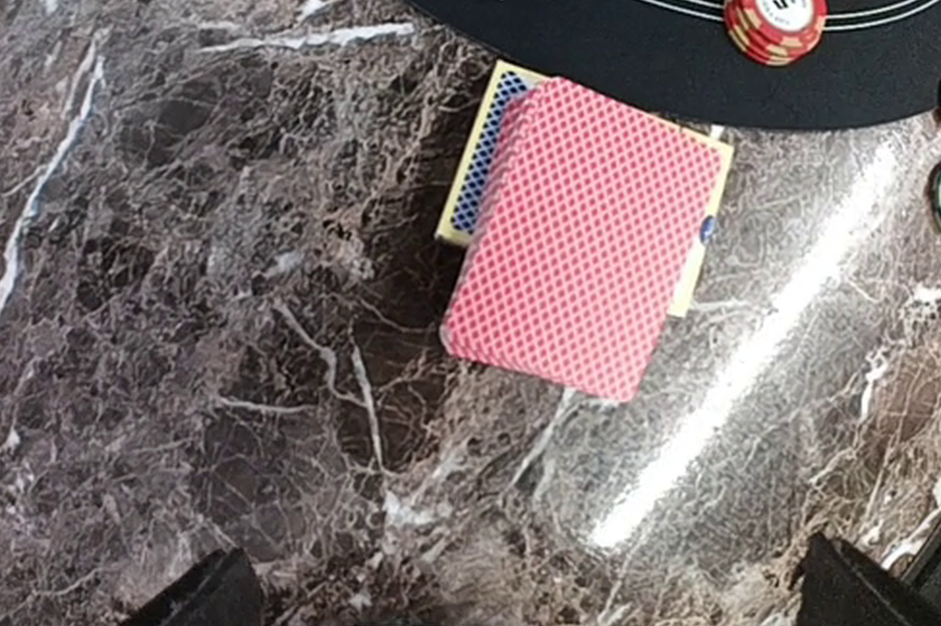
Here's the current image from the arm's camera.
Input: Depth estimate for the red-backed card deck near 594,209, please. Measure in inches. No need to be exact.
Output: 8 inches
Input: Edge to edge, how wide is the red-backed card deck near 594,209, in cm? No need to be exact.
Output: 7 centimetres
